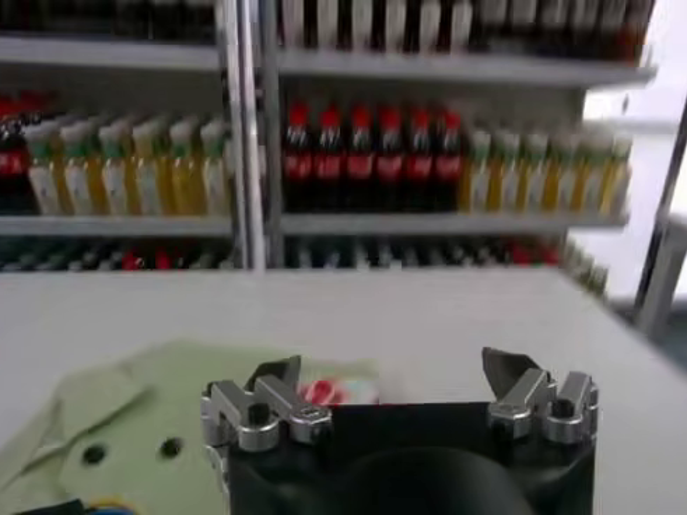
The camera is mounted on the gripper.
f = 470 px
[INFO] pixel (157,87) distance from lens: 91.9 cm
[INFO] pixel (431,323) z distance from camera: 43.3 cm
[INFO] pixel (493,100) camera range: 95.1 cm
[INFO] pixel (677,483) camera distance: 27.0 cm
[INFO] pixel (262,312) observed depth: 46.3 cm
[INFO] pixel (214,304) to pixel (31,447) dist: 19.3 cm
